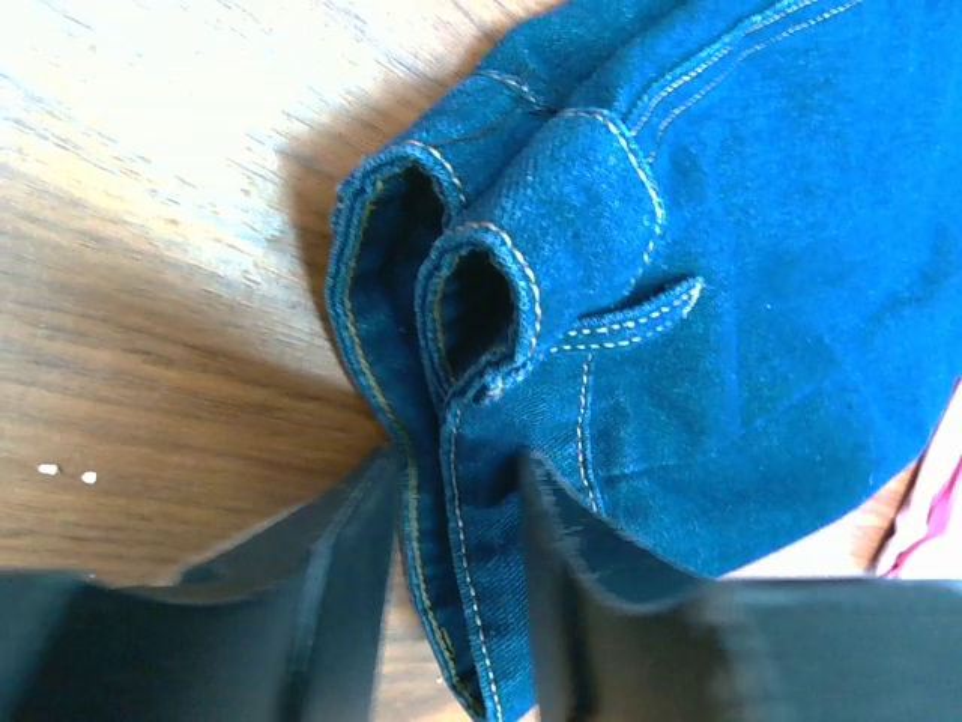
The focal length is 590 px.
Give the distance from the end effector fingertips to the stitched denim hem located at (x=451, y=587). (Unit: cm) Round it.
3 cm.
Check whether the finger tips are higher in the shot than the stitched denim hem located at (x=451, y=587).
Yes.
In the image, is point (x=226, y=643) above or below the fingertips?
Below.
